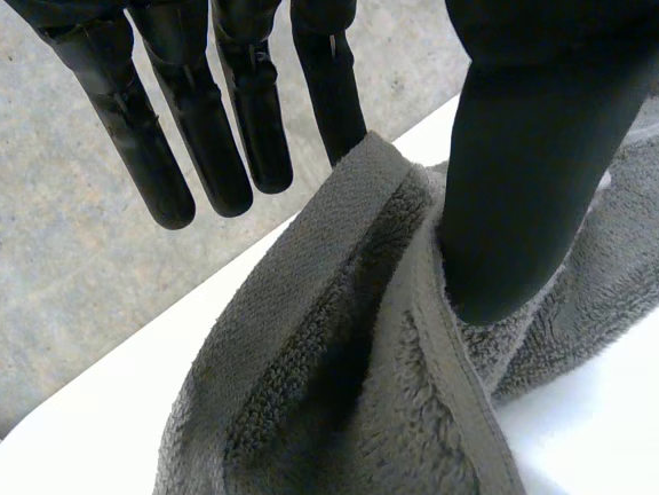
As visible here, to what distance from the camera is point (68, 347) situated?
0.612 m

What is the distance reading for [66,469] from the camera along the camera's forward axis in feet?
1.329

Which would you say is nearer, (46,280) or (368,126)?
(46,280)

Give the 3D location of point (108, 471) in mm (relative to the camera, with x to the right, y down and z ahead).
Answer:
(-185, 187, 366)

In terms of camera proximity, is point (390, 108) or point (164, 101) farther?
point (390, 108)

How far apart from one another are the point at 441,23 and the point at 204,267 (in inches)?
22.11

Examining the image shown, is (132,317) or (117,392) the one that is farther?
(132,317)

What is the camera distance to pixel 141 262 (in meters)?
0.633

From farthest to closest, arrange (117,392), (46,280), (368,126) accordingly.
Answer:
1. (368,126)
2. (46,280)
3. (117,392)

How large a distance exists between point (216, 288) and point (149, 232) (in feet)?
0.414

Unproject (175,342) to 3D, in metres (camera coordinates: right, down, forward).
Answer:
(-0.188, 0.115, 0.542)

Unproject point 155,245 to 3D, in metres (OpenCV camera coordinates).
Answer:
(-0.250, -0.002, 0.636)

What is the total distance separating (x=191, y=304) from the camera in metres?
0.619

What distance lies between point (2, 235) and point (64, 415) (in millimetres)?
243

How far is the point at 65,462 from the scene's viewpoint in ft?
1.370

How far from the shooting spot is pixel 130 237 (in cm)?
62.3

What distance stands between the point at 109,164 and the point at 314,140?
0.980 feet

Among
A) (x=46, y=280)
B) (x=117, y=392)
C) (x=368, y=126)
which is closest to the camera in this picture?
(x=117, y=392)

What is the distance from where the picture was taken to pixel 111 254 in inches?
24.26

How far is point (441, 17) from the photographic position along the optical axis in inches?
29.88

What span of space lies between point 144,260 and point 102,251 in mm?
57

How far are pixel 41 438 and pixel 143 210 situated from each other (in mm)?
305

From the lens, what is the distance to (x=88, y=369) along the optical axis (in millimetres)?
617
